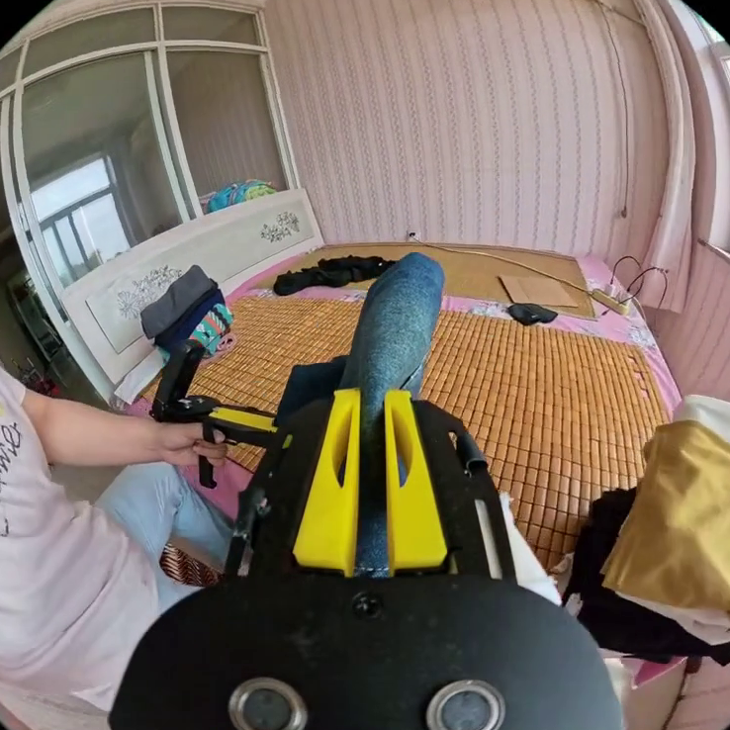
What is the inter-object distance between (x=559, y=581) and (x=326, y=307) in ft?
3.658

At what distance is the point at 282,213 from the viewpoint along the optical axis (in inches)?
68.05

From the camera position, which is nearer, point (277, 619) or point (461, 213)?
point (277, 619)

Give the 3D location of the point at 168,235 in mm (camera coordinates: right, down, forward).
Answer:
(-1013, -690, 1148)

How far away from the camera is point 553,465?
1.402ft

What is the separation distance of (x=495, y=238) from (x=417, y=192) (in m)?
0.556

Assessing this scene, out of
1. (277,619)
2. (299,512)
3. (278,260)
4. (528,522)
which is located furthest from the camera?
(278,260)

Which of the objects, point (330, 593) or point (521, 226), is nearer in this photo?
point (330, 593)

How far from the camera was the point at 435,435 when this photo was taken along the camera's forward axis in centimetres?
8.9

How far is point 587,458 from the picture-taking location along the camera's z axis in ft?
1.368

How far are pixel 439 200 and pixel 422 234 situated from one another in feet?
0.858

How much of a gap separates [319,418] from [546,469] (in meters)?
0.512

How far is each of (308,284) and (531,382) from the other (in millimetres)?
1122

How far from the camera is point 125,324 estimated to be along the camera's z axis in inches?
41.05

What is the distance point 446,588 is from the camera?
0.138 ft

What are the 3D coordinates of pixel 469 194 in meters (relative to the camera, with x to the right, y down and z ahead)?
(0.608, -1.021, 1.410)

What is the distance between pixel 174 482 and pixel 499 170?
196.3cm

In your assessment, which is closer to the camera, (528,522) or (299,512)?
(299,512)

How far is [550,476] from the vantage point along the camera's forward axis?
41.2 cm

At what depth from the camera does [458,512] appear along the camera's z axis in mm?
63

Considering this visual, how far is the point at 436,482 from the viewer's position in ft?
0.239

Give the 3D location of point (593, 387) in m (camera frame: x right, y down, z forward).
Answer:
(0.571, 0.043, 0.551)

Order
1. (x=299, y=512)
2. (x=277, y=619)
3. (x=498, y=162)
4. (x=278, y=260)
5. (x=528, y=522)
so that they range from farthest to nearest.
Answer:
(x=278, y=260) > (x=498, y=162) > (x=528, y=522) > (x=299, y=512) > (x=277, y=619)
